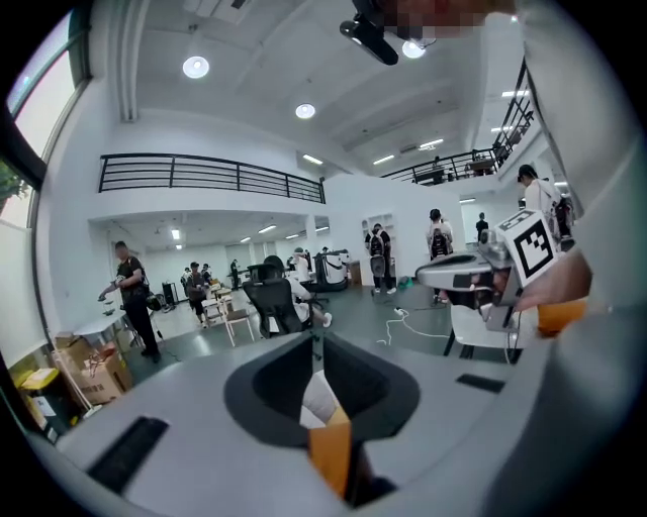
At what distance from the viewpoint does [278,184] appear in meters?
3.984

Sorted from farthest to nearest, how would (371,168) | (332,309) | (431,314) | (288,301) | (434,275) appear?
1. (371,168)
2. (332,309)
3. (431,314)
4. (288,301)
5. (434,275)

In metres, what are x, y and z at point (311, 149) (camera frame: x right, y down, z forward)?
(-0.360, -3.897, 4.851)

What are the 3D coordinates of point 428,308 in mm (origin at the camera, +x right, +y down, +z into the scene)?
(1702, 827, 2083)

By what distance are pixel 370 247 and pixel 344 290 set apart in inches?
56.57

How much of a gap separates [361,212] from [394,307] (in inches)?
115.51

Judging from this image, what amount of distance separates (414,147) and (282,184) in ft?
22.713

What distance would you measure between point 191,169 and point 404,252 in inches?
212.52

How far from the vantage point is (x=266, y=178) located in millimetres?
3738

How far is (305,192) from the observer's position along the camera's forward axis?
492.9cm

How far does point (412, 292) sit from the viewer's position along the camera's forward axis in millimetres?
2903

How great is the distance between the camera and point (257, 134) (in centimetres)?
345.6

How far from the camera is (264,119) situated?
339.9 centimetres

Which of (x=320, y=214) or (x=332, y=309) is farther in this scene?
(x=320, y=214)

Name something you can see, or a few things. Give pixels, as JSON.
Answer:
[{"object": "orange pillow", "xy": [331, 452]}]

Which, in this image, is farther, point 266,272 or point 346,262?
point 346,262

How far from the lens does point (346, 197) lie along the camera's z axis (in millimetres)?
4629

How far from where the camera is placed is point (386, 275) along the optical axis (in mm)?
3197
